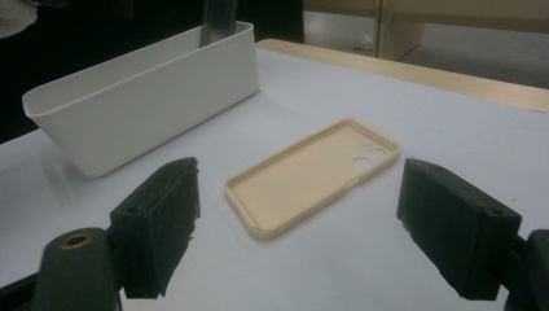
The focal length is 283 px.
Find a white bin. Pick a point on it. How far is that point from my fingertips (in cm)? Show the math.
Where the fingertips would meet: at (296, 171), depth ≈ 11.2 cm
White bin: at (142, 98), depth ≈ 31.7 cm
Forward = object depth - fingertip depth = 31.7 - 11.2 = 20.5 cm
Right of the fingertips ≈ -15.7 cm
Down from the fingertips ≈ -7.1 cm
Straight-line distance = sqrt(forward^2 + right^2 + down^2) = sqrt(20.5^2 + (-15.7)^2 + (-7.1)^2) = 26.8 cm
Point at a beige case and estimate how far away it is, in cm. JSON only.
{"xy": [311, 180], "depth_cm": 27.5}
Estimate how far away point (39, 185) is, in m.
0.340
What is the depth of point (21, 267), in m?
0.252
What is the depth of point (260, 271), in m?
0.214
